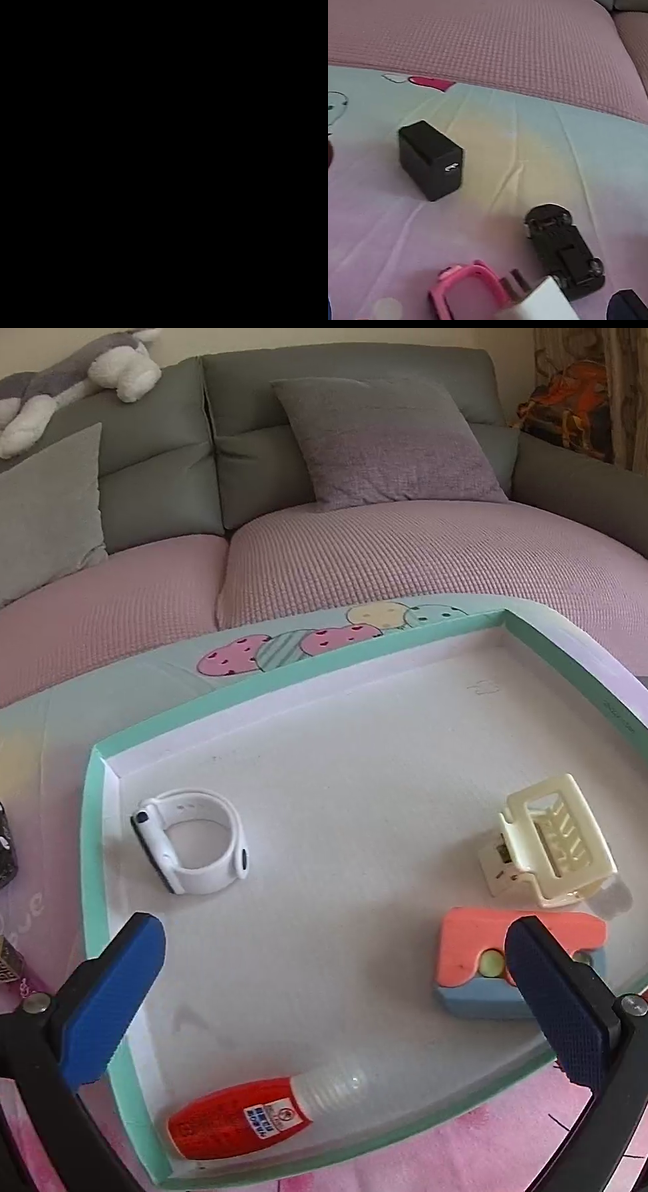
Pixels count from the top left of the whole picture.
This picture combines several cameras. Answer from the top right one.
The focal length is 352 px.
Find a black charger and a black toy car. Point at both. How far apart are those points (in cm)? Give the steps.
Black charger: at (431, 160), depth ≈ 24.5 cm
Black toy car: at (566, 251), depth ≈ 22.4 cm
Offset across the image ≈ 10.9 cm
Depth offset = 24.5 − 22.4 = 2.1 cm
Distance = √(offset across the image² + depth offset²) = √(10.9² + 2.1²) = 11.1 cm
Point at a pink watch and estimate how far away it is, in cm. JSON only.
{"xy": [466, 314], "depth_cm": 21.7}
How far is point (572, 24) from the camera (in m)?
0.555
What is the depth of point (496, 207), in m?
0.272
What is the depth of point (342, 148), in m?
0.298
